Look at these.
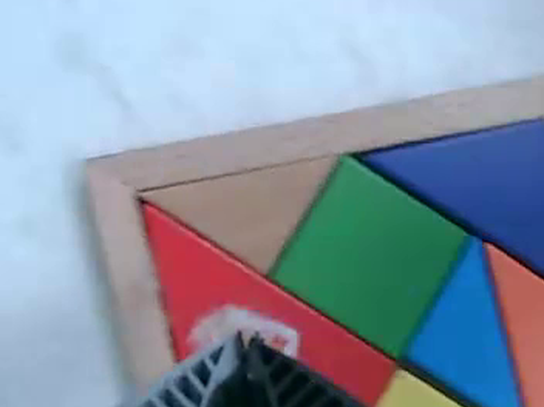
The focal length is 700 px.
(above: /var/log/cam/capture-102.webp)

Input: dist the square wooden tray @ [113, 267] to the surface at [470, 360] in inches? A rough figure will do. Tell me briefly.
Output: It's about 3 inches.
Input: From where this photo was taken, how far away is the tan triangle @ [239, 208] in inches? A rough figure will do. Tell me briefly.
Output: 6 inches from the camera.
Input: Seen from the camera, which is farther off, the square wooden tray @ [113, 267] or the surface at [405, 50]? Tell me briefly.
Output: Farther: the surface at [405, 50]
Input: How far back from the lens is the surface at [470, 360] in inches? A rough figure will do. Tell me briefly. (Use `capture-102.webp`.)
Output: Around 6 inches.
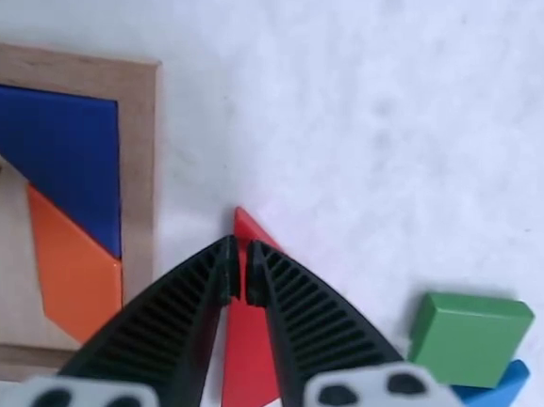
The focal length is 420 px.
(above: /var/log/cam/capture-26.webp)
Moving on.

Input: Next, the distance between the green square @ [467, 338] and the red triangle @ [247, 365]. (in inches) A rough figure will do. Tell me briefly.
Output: Approximately 3 inches.
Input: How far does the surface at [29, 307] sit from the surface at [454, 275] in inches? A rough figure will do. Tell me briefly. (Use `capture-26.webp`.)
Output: Somewhere around 6 inches.
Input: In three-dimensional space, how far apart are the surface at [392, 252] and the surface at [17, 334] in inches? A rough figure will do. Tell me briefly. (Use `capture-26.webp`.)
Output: I get 5 inches.
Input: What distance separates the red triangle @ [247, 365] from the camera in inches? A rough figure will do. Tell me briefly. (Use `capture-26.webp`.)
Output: Around 6 inches.
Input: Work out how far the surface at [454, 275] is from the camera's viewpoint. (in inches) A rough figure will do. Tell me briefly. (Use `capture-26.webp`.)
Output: Close to 6 inches.
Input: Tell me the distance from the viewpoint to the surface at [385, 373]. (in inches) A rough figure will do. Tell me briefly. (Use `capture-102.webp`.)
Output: It's roughly 6 inches from the lens.
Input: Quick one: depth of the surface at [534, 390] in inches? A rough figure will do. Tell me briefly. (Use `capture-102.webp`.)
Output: The camera is 6 inches from the surface at [534, 390].
